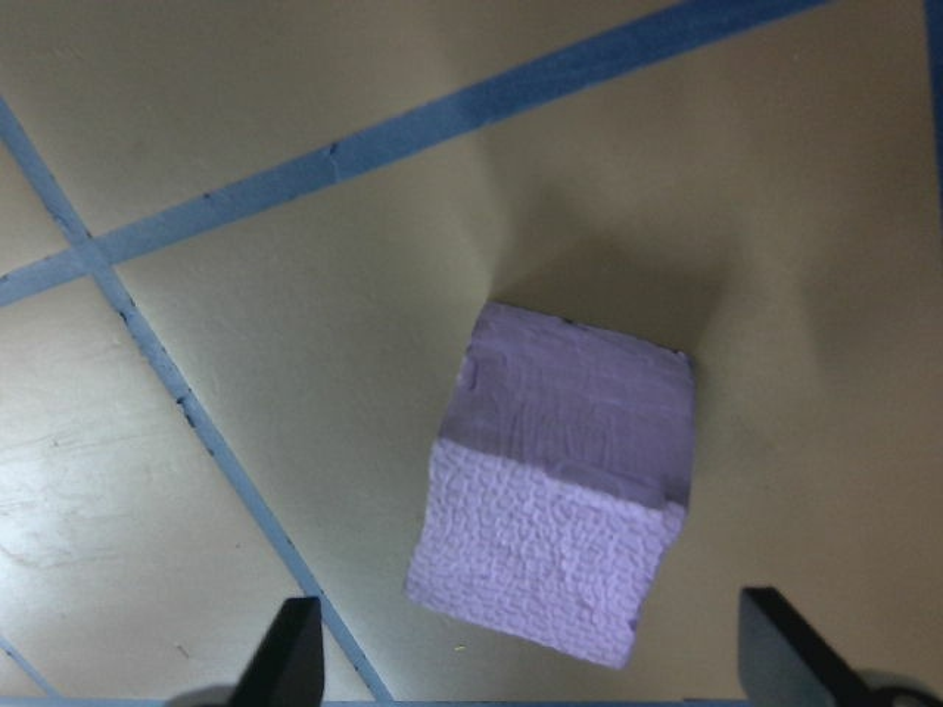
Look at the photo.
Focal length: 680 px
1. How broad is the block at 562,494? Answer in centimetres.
About 5.2 cm
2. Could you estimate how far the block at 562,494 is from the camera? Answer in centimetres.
About 13.8 cm
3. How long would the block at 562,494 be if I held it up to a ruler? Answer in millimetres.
About 81 mm
